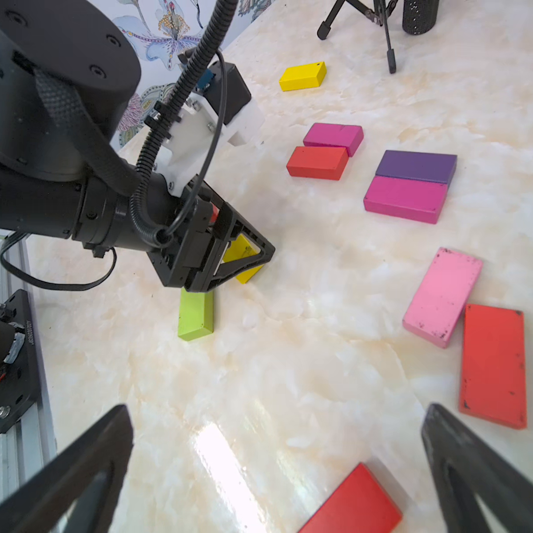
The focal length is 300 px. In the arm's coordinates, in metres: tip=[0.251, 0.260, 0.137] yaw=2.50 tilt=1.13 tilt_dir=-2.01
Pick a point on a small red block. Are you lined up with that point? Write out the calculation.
Small red block: at (358, 509)
Spot straight below the gripper: (353, 456)
Error right in the picture ≈ 0.002 m
Error up in the picture ≈ -0.025 m
Picture right, in the arm's axes = (cos(yaw), sin(yaw)) = (cos(2.50), sin(2.50)) = (-0.801, 0.598)
Picture up, in the arm's axes = (-sin(yaw), cos(yaw)) = (-0.598, -0.801)
Move = error right × picture right + error up × picture up = 0.002 × (-0.801, 0.598) + (-0.025) × (-0.598, -0.801) = (0.013, 0.021) m
Goal = tip + move = (0.251, 0.260) + (0.013, 0.021) = (0.264, 0.281) m
Distance to move = √(0.013² + 0.021²) = 0.025 m
Lined up (within 0.02 m)? 0.025 ≥ 0.02, so no
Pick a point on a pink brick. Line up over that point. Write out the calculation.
Pink brick: at (432, 315)
Spot straight below the gripper: (353, 456)
Error right in the picture ≈ 0.066 m
Error up in the picture ≈ 0.072 m
Picture right, in the arm's axes = (cos(yaw), sin(yaw)) = (cos(2.50), sin(2.50)) = (-0.801, 0.598)
Picture up, in the arm's axes = (-sin(yaw), cos(yaw)) = (-0.598, -0.801)
Move = error right × picture right + error up × picture up = 0.066 × (-0.801, 0.598) + 0.072 × (-0.598, -0.801) = (-0.096, -0.018) m
Goal = tip + move = (0.251, 0.260) + (-0.096, -0.018) = (0.155, 0.242) m
Distance to move = √((-0.096)² + (-0.018)²) = 0.098 m
Already lined up (within 0.02 m)? 0.098 ≥ 0.02, so no
